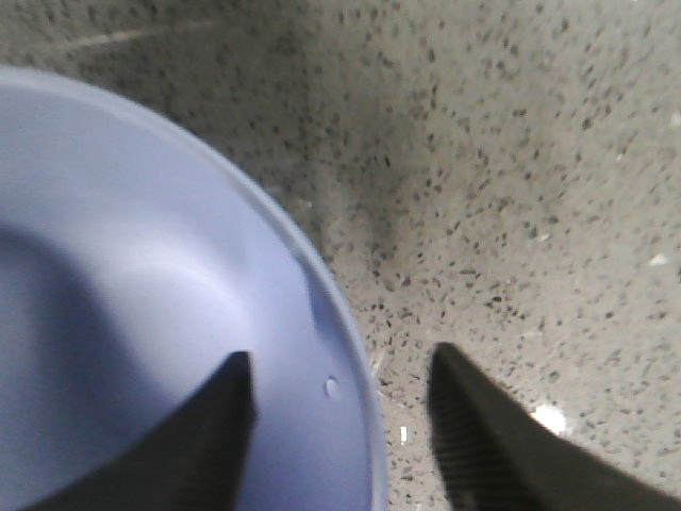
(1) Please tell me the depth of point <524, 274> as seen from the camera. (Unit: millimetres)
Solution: I'd say 159 millimetres.
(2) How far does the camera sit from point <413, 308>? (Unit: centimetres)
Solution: Looks like 16.3 centimetres.
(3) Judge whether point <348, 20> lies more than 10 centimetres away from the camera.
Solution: Yep.
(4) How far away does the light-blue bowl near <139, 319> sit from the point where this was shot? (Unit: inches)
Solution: It's about 6.5 inches away.
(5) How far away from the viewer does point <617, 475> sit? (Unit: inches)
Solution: It's roughly 2.7 inches from the lens.
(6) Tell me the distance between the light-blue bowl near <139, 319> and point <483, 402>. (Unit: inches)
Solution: I get 4.5 inches.
